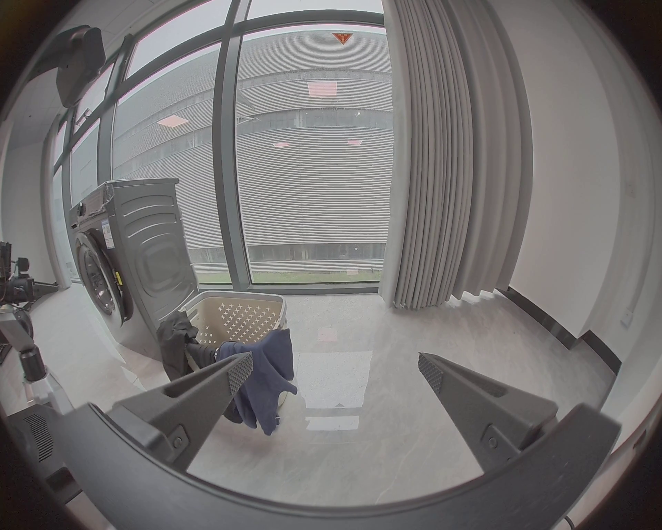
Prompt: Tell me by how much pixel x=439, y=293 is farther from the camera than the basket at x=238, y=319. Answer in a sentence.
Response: Subtracting the depth of the basket at x=238, y=319 from that of pixel x=439, y=293 gives 37.3 cm.

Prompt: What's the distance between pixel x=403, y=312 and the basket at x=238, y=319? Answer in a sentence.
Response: Pixel x=403, y=312 and the basket at x=238, y=319 sit about 91.2 cm from each other.

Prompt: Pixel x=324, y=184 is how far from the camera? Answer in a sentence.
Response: Along the camera's viewing axis, pixel x=324, y=184 is 107.1 cm out.

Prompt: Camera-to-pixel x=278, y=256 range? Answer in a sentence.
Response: Pixel x=278, y=256 has a depth from the camera of 125.3 cm.

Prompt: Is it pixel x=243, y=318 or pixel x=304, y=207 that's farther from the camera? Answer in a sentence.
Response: As for pixel x=243, y=318 and pixel x=304, y=207, the farther away is pixel x=304, y=207.

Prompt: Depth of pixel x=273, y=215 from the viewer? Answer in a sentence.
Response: The distance between the lens and pixel x=273, y=215 is 114.2 cm.

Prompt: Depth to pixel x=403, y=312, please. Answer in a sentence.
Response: The camera depth at pixel x=403, y=312 is 104.9 cm.

